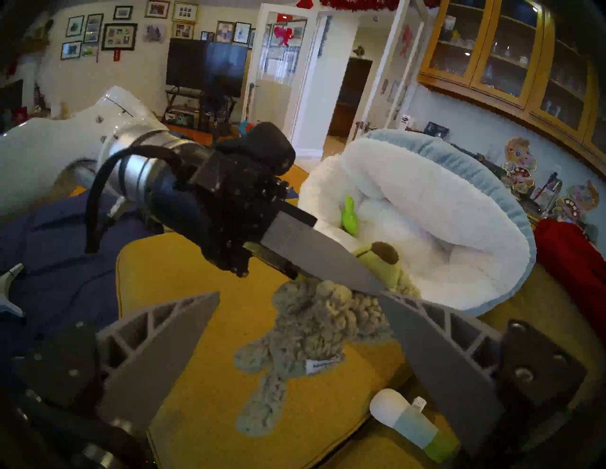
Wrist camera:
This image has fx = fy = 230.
Prompt: How far does the grey cub at pixel <315, 331> lie from the point of view of this shot?
[A] 13.2 centimetres
[B] 23.3 centimetres
Response: [A]

Prompt: How far is the spot at pixel <422, 338> from me, looking through this camera?
[A] 12.4 centimetres
[B] 7.4 centimetres
Response: [B]

Prompt: Determine whether the spot at pixel <258, 25> is positioned farther from the camera than the spot at pixel <335, 231>.
[A] Yes
[B] No
Response: [A]

Prompt: Estimate how far from the lens the spot at pixel <287, 406> is.
[A] 7.7 centimetres
[B] 15.4 centimetres
[C] 30.6 centimetres
Response: [C]

Prompt: How far from the camera would you say the spot at pixel <370, 65> is?
[A] 862.2 centimetres
[B] 422.3 centimetres
[C] 206.8 centimetres
Response: [B]

Prompt: Along the viewing direction, how far away is the spot at pixel <397, 289>?
[A] 8.5 centimetres
[B] 13.9 centimetres
[C] 5.2 centimetres
Response: [B]

Prompt: Give the 3D distance separating the grey cub at pixel <315, 331> and the spot at pixel <370, 65>.
[A] 1890.9 centimetres
[B] 3498.4 centimetres
[C] 1022.0 centimetres
[D] 552.4 centimetres
Response: [D]

